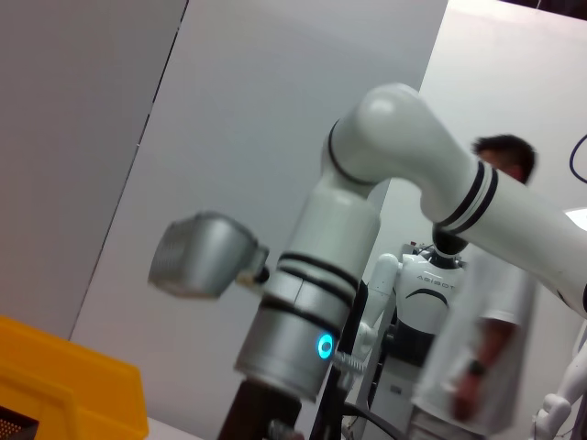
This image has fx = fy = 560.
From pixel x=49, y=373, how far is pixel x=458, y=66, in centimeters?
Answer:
251 centimeters
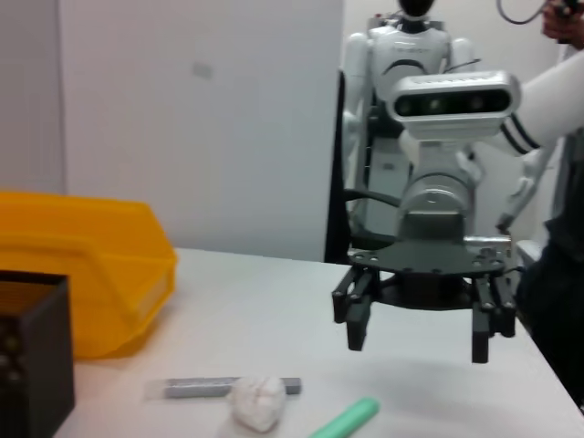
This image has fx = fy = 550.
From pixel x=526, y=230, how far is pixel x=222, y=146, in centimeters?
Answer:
238 centimeters
